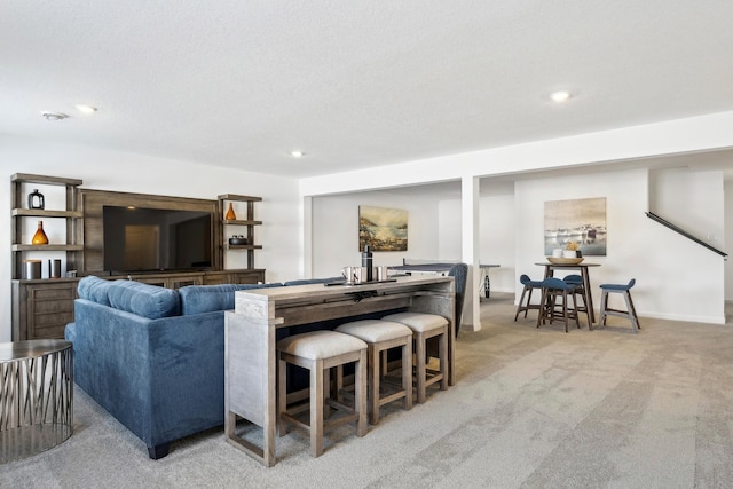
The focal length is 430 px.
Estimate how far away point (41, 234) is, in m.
4.77
